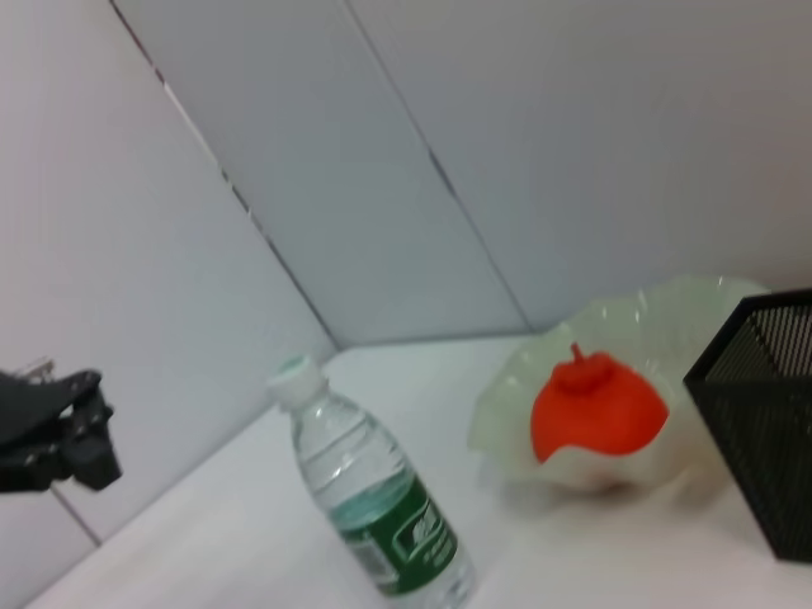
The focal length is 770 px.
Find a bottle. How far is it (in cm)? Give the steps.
Position in the image: (362, 481)
Edge pixels: (327, 516), (407, 460)
Size in pixels = sqrt((407 - 327)^2 + (516 - 460)^2) = 98 px
Physical size: about 5.6 cm
Depth = focal length * physical size / size in pixels = 770 * 5.6 / 98 = 44.0 cm
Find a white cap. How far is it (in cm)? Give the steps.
Position in the image: (300, 381)
Edge pixels: (274, 398), (317, 366)
Size in pixels = sqrt((317 - 274)^2 + (398 - 366)^2) = 54 px
Physical size: about 3.0 cm
Depth = focal length * physical size / size in pixels = 770 * 3.0 / 54 = 42.8 cm
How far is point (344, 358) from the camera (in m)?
1.058
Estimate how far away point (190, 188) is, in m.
1.019
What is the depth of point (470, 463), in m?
0.616
